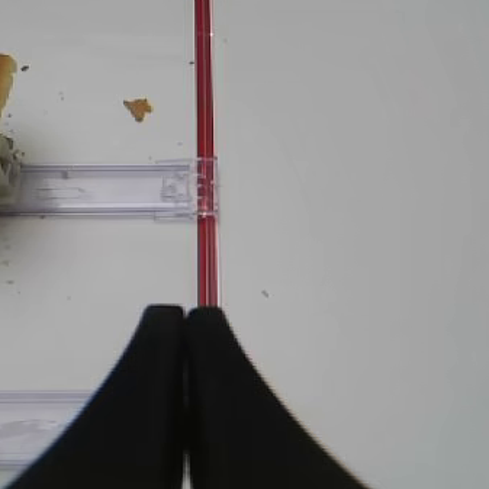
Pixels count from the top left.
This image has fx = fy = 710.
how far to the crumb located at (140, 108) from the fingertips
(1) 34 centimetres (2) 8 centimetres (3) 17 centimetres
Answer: 1
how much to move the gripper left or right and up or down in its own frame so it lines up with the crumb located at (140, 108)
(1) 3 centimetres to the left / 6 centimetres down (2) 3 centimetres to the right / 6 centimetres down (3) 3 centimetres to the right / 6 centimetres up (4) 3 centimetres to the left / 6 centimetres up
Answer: 1
